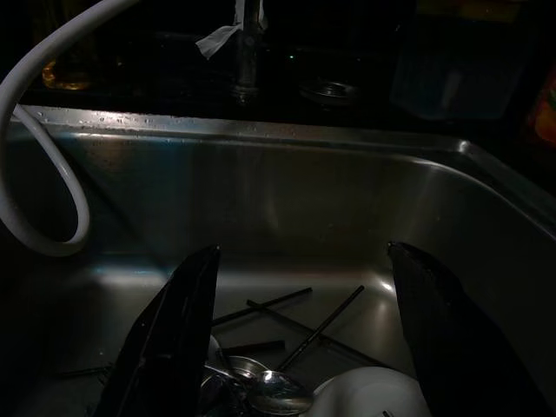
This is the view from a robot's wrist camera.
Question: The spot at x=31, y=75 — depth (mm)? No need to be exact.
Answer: Around 213 millimeters.

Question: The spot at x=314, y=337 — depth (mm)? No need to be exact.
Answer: Around 399 millimeters.

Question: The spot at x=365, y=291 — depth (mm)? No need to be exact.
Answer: Around 462 millimeters.

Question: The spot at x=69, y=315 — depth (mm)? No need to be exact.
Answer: Around 379 millimeters.

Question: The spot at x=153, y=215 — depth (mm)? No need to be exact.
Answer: Around 397 millimeters.

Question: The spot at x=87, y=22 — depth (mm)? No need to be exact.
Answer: Around 228 millimeters.

